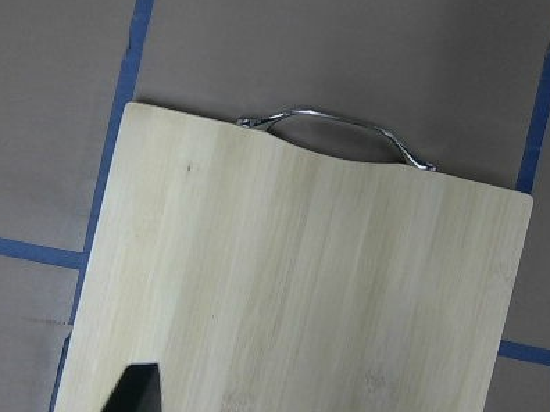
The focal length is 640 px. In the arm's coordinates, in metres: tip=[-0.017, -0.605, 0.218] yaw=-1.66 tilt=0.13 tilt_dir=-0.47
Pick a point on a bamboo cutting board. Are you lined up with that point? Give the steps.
Bamboo cutting board: at (315, 300)
Spot straight below the gripper: (309, 255)
Offset right in the picture ≈ 0.003 m
Offset up in the picture ≈ -0.027 m
Picture right, in the arm's axes = (cos(yaw), sin(yaw)) = (cos(-1.66), sin(-1.66)) = (-0.089, -0.996)
Picture up, in the arm's axes = (-sin(yaw), cos(yaw)) = (0.996, -0.089)
Move = offset right · picture right + offset up · picture up = 0.003 · (-0.089, -0.996) + (-0.027) · (0.996, -0.089) = (-0.027, -0.001) m
New position = tip + move = (-0.017, -0.605) + (-0.027, -0.001) = (-0.044, -0.606) m
Distance to move = √((-0.027)² + (-0.001)²) = 0.027 m
Lined up (within 0.02 m)? 0.027 ≥ 0.02, so no
